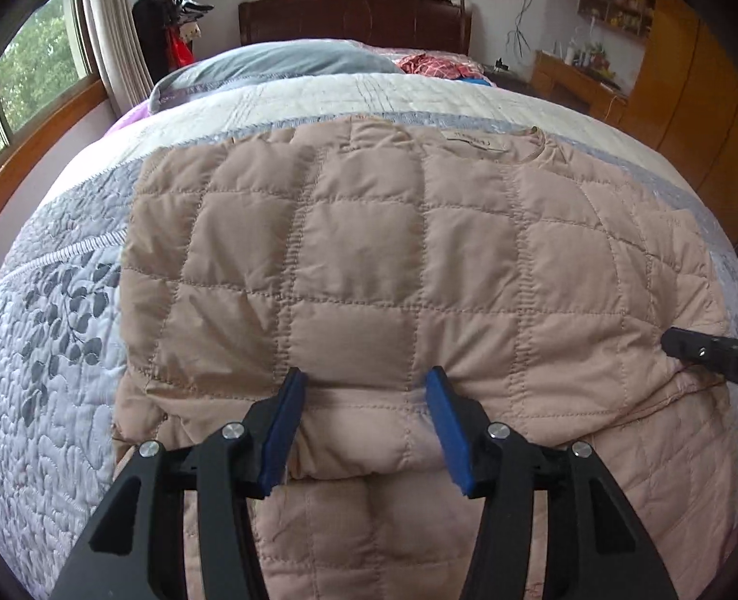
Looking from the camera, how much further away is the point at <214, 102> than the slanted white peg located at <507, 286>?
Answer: The camera can't see the slanted white peg from here.
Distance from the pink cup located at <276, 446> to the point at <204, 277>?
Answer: I'd need a view that shows the pink cup, and this one doesn't.
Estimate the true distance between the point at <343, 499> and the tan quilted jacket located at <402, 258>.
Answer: About 4.0 inches apart.
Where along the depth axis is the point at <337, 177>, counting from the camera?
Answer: It's about 5.4 inches away.
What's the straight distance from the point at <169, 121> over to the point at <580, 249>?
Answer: Around 20.7 inches, point to point.
